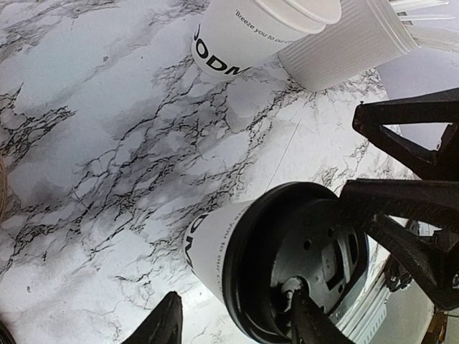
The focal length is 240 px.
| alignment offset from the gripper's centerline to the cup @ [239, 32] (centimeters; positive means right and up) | (+0.3, +11.8) |
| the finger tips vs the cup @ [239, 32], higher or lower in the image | lower |
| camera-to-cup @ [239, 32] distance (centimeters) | 15.5 |
